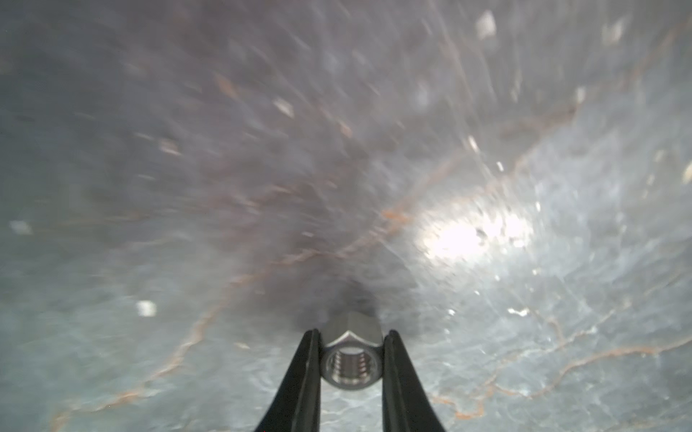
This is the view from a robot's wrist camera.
The depth of the surface at (125,360) is 119 mm.
The surface at (413,176) sits 91 mm from the camera.
The surface at (537,331) is at a depth of 105 mm.
Between the surface at (140,261) and the surface at (538,22), the one closer to the camera is the surface at (538,22).
The z-distance from the camera to the surface at (458,251) is 97 mm.
The distance between the lens and the surface at (138,148) is 92 mm.
As the crow flies, the surface at (458,251) to the surface at (140,261) is 135 mm.
